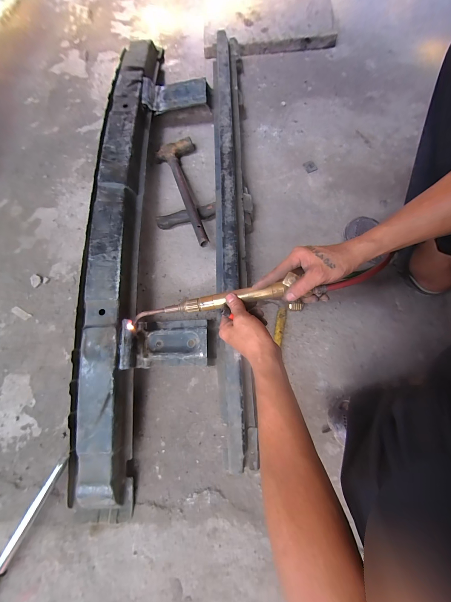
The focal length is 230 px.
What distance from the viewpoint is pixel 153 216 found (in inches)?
25.65

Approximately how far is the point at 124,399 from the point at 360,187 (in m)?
0.794

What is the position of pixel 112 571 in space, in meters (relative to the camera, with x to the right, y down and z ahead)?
(-0.207, 0.494, 0.428)

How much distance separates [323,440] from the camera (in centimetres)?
49.7

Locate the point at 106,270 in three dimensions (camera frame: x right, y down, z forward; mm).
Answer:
(-251, -64, 495)

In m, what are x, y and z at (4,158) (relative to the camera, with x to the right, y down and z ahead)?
(-0.670, -0.431, 0.713)

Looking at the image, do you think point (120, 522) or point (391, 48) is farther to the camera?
point (391, 48)

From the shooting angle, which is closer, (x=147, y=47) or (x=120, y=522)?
(x=120, y=522)

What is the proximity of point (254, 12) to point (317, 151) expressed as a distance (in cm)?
57.8

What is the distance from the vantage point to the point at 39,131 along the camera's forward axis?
0.732 metres

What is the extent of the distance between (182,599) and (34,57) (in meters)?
1.528

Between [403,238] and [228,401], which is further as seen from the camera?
[228,401]

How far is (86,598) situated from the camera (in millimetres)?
412

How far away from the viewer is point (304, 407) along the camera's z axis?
1.708ft

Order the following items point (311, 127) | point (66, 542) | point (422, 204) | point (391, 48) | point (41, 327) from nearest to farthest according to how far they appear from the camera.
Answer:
point (422, 204) → point (66, 542) → point (41, 327) → point (311, 127) → point (391, 48)

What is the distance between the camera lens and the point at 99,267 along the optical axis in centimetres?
49.6

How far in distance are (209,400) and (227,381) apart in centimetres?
10.5

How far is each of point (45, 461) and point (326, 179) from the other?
0.972 m

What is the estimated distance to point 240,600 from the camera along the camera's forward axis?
0.406 meters

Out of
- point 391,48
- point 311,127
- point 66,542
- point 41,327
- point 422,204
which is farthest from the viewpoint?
point 391,48

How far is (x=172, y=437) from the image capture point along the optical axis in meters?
0.510

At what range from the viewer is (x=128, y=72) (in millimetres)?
657

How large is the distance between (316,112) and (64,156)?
2.574ft
